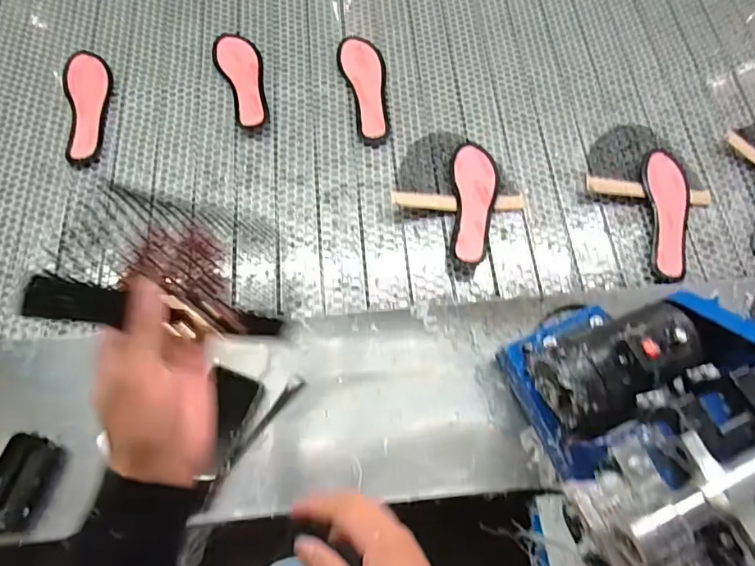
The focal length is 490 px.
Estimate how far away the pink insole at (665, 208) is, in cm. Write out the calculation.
Endpoints: (660, 149), (677, 282)
Physical span ≈ 21.5 cm
Span in pixels = √((677 − 660)² + (282 − 149)²) = 134 px
Distance from the camera = focal length × physical span ÷ span in pixels = 490 × 21.5 ÷ 134 = 78.6 cm
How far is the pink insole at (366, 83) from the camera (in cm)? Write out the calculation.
Endpoints: (353, 36), (384, 139)
Physical span ≈ 19.3 cm
Span in pixels = √((384 − 353)² + (139 − 36)²) = 108 px
Distance from the camera = focal length × physical span ÷ span in pixels = 490 × 19.3 ÷ 108 = 87.6 cm
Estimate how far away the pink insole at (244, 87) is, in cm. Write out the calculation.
Endpoints: (223, 33), (260, 127)
Physical span ≈ 17.8 cm
Span in pixels = √((260 − 223)² + (127 − 33)²) = 101 px
Distance from the camera = focal length × physical span ÷ span in pixels = 490 × 17.8 ÷ 101 = 86.4 cm
